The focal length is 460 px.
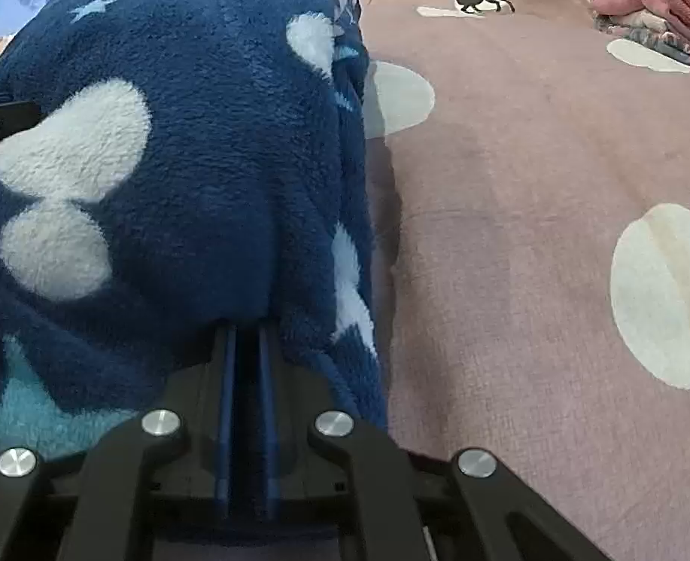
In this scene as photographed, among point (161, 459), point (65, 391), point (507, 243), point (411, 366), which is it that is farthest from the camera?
point (507, 243)

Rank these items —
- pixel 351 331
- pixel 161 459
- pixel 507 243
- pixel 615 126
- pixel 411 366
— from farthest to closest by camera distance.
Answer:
pixel 615 126 → pixel 507 243 → pixel 411 366 → pixel 351 331 → pixel 161 459

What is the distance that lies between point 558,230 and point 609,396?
66mm

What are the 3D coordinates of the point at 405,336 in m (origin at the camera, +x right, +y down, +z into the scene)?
(0.020, 0.019, 0.152)

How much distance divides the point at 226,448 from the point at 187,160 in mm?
71

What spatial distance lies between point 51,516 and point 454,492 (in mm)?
68

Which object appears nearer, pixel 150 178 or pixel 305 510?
pixel 305 510

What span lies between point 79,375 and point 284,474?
0.183 feet

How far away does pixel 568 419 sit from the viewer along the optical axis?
0.412ft

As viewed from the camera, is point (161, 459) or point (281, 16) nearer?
point (161, 459)

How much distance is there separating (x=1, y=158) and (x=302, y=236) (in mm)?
93

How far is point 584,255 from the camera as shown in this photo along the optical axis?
0.156 m

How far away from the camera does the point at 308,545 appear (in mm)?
116

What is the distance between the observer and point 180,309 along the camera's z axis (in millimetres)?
108

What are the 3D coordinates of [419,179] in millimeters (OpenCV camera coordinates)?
(32, -41, 189)

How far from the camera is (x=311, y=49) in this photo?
0.130 meters

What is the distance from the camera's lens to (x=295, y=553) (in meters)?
0.114

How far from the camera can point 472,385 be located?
13.7 centimetres

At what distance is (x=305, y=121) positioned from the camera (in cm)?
12.2

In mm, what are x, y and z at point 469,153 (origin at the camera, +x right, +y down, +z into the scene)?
(57, -54, 195)

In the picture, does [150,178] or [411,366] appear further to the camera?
[411,366]

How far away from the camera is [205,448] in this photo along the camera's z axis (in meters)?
0.075

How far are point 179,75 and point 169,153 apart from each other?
0.027 metres
